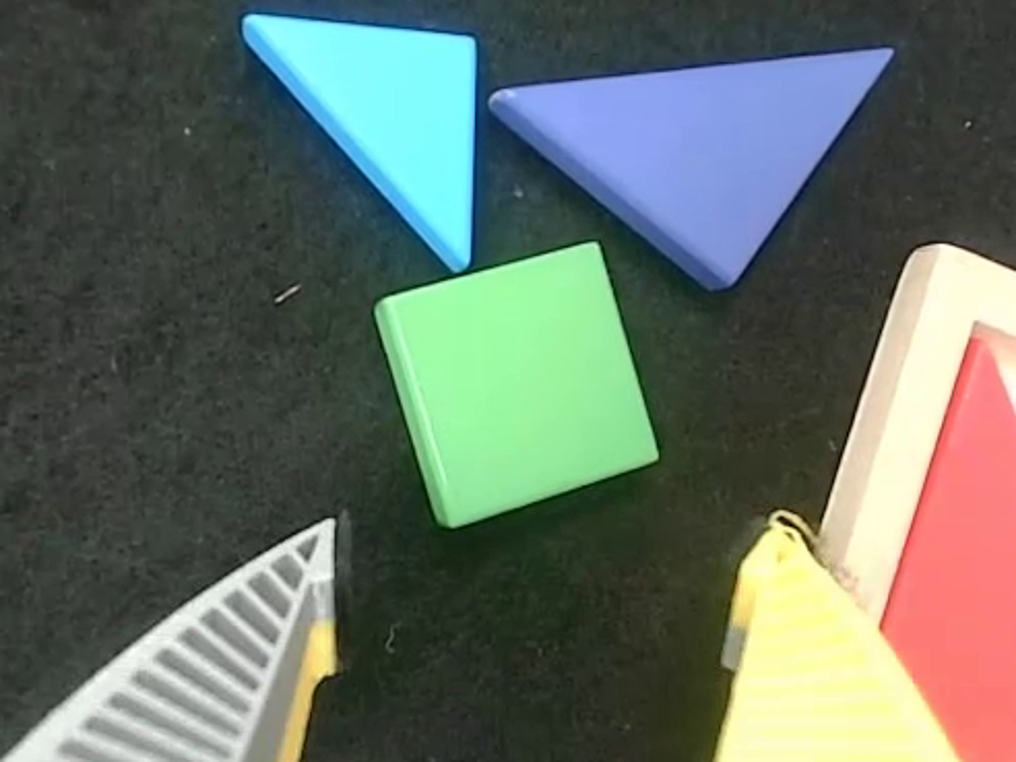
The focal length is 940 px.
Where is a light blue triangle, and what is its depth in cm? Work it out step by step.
Location: (387, 108)
Opposite edges: (345, 152), (472, 37)
Apparent span = sqrt((472 - 345)^2 + (152 - 37)^2) = 171 px
True span: about 2.5 cm
Distance from the camera = focal length * true span / apparent span = 940 * 2.5 / 171 = 13.7 cm
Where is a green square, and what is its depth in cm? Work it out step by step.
Location: (519, 385)
Opposite edges: (483, 268), (549, 497)
Apparent span = sqrt((549 - 483)^2 + (497 - 268)^2) = 238 px
True span: about 3.5 cm
Distance from the camera = focal length * true span / apparent span = 940 * 3.5 / 238 = 13.8 cm
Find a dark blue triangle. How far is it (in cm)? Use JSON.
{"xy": [696, 141], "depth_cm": 14.4}
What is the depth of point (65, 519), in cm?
13.7
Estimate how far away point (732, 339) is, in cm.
15.4
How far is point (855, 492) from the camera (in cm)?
15.2
